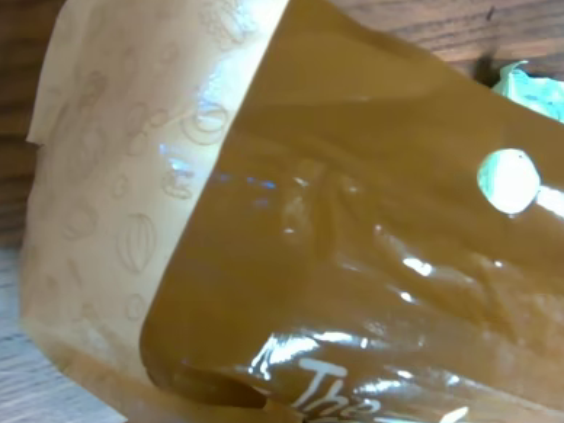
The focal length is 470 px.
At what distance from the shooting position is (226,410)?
68mm

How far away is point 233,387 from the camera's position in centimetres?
7.0

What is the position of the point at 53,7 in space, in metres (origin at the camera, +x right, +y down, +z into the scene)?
(-0.052, -0.046, 0.104)

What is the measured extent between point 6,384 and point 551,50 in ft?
0.776

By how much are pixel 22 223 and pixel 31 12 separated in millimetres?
57

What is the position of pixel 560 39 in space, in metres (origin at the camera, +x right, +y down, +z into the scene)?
(0.109, -0.067, 0.185)

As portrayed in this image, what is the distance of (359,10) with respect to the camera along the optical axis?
13.9 cm

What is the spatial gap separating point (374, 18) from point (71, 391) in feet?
0.550

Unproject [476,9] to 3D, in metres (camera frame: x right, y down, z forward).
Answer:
(0.065, -0.068, 0.159)

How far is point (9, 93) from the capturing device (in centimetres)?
11.0

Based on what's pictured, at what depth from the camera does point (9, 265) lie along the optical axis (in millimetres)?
135

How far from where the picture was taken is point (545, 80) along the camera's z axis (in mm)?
184

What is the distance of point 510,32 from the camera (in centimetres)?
17.2

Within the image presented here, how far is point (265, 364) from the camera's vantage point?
6.7 centimetres

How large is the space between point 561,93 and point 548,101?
0.036 ft

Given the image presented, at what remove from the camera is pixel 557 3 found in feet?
0.570
